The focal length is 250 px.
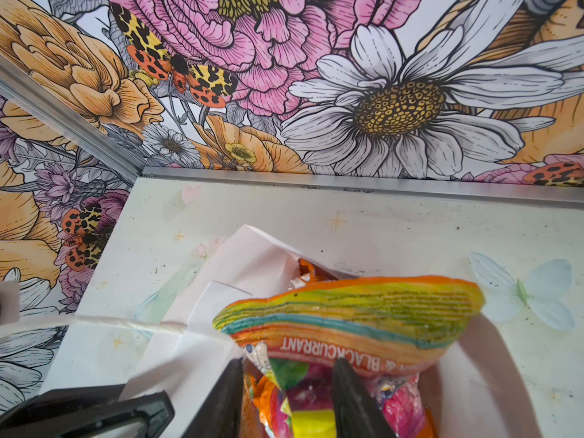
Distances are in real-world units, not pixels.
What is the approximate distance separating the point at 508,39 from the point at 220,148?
43.0 centimetres

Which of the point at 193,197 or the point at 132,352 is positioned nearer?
the point at 132,352

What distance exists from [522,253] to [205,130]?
51.7 centimetres

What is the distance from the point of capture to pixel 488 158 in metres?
0.35

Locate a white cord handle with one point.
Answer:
(94, 322)

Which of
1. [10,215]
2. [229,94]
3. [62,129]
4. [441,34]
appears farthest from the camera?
[62,129]

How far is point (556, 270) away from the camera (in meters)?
0.31

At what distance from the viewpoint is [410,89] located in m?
0.28

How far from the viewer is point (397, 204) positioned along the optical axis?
0.40m

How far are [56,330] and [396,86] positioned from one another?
79.0 centimetres

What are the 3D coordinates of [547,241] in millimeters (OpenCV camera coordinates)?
(329, 27, 323)

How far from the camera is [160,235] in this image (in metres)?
0.52

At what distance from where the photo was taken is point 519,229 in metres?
0.34

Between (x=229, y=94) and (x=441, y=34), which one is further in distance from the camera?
(x=229, y=94)

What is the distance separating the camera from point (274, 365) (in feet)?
0.35

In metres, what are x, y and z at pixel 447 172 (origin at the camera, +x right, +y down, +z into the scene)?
(0.242, -0.067, 0.393)

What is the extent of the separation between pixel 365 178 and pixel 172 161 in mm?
456

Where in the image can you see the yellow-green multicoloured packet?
(361,311)

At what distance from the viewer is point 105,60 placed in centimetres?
36.4
